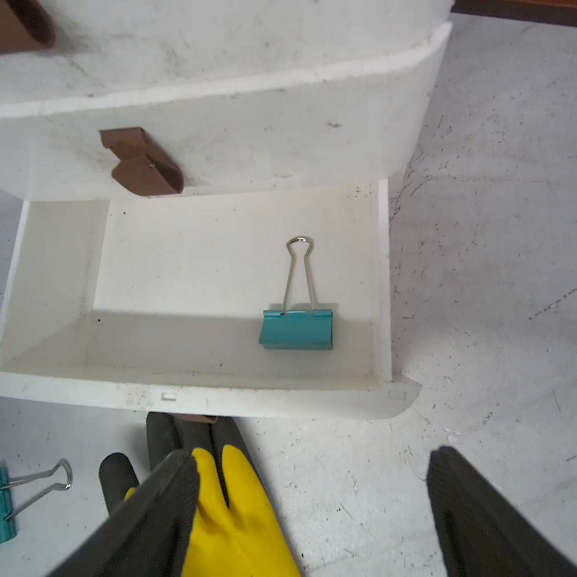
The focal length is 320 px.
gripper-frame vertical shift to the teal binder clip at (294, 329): Down: 4.6 cm.
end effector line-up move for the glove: Left: 4.9 cm; down: 15.0 cm.
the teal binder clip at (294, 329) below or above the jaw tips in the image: Above.
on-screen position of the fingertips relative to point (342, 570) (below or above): Above.
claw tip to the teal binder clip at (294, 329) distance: 14.1 cm.
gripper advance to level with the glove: 5.8 cm.
